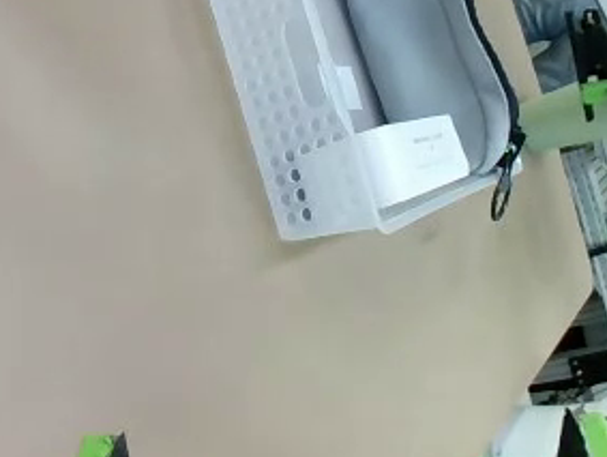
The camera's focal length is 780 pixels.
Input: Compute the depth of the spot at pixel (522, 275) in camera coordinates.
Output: Roughly 80.9 centimeters from the viewpoint.
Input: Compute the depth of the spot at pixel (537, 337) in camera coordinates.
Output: Roughly 81.3 centimeters from the viewpoint.
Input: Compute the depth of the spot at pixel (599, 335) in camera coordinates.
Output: Roughly 209.6 centimeters from the viewpoint.
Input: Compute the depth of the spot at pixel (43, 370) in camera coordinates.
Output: Roughly 31.3 centimeters from the viewpoint.
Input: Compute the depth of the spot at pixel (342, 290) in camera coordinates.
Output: Roughly 51.6 centimeters from the viewpoint.
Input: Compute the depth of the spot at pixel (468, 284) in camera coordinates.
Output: Roughly 68.9 centimeters from the viewpoint.
